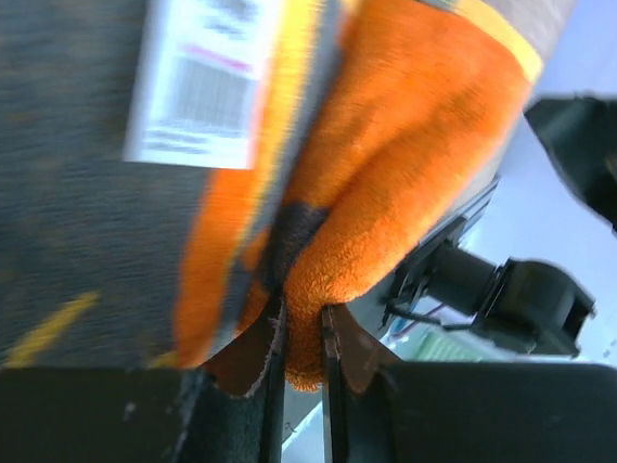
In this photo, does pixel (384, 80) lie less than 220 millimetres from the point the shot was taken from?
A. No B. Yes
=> B
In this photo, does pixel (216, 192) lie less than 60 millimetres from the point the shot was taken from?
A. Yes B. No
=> B
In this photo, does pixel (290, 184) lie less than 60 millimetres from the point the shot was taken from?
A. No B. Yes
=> A
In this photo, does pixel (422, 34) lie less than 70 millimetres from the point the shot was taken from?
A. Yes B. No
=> B
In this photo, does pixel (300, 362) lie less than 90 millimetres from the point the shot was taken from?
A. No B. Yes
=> A
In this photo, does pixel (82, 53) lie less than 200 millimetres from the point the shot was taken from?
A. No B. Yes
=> B
